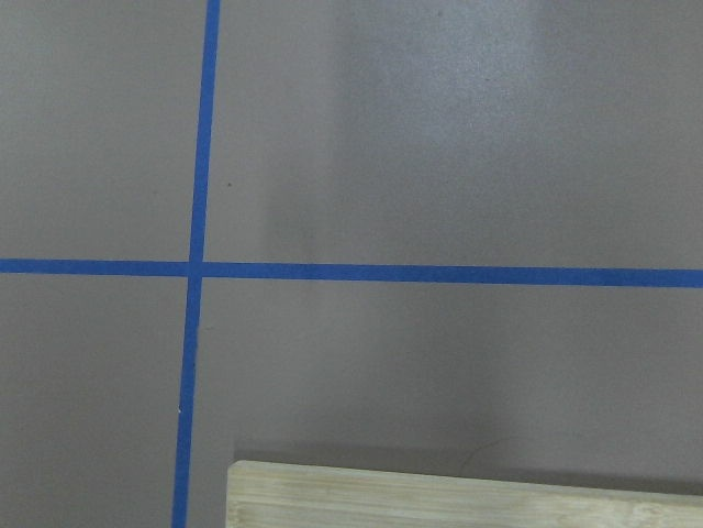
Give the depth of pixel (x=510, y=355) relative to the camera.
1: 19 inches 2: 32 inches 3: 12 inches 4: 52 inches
3
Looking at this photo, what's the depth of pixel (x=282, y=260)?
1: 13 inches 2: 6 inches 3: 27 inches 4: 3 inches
1
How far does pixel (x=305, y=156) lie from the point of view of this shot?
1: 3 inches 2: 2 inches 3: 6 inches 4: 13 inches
4
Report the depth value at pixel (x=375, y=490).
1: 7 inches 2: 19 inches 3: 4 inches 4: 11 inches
4
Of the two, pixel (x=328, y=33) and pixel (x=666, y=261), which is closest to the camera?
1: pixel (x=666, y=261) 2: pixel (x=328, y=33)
1
